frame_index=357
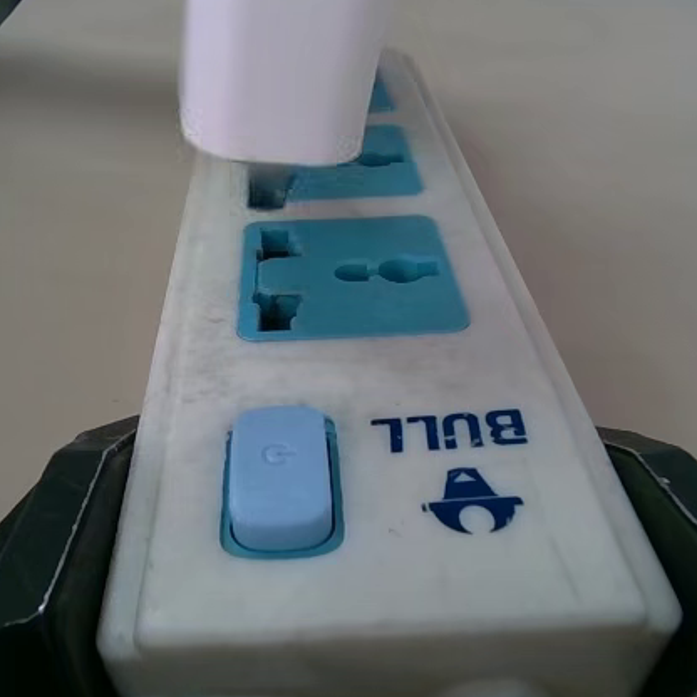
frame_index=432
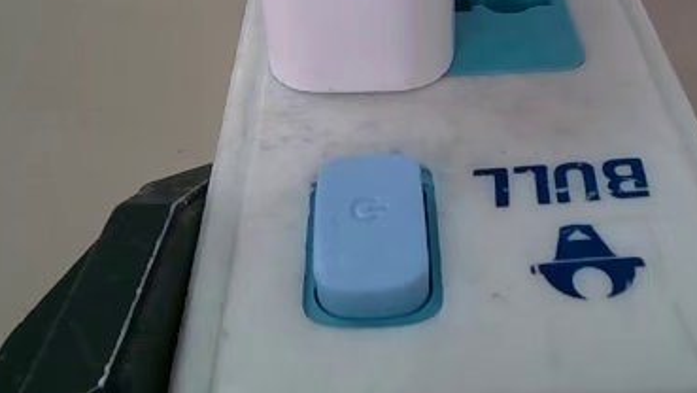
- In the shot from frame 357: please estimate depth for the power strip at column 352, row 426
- 7.7 cm
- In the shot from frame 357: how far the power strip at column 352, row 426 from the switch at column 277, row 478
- 1.3 cm
